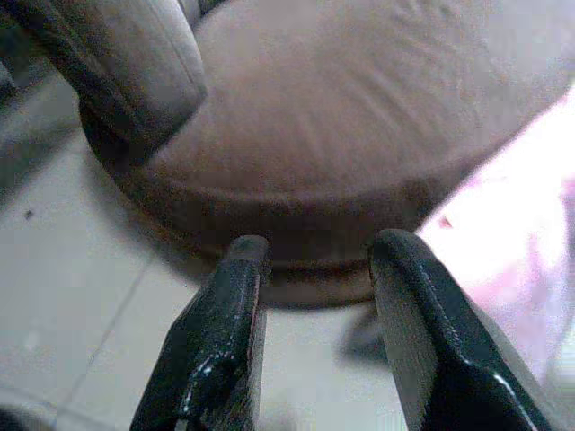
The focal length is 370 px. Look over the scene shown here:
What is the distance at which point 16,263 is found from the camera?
2.607ft

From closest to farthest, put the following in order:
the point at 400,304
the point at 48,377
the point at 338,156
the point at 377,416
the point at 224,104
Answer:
1. the point at 400,304
2. the point at 338,156
3. the point at 224,104
4. the point at 377,416
5. the point at 48,377

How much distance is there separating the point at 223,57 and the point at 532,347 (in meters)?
0.502

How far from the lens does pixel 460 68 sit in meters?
0.380

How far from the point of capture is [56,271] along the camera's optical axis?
2.518ft

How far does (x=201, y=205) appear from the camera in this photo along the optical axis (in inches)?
15.98

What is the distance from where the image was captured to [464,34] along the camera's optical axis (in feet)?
1.321

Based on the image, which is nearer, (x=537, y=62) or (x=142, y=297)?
(x=537, y=62)

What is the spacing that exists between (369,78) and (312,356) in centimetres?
43.0

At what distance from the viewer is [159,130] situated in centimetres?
39.6

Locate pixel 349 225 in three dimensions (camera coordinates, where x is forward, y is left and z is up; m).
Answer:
(0.395, -0.064, -0.014)

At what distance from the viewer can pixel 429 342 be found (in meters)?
0.062

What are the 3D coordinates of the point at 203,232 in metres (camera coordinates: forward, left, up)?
(0.450, 0.108, -0.024)

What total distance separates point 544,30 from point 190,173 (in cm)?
43.5

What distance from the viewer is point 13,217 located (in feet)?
2.844

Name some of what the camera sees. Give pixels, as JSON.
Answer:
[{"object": "sofa", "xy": [296, 259]}]

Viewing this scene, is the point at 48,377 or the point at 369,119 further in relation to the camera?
the point at 48,377

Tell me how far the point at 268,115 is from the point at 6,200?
0.862m
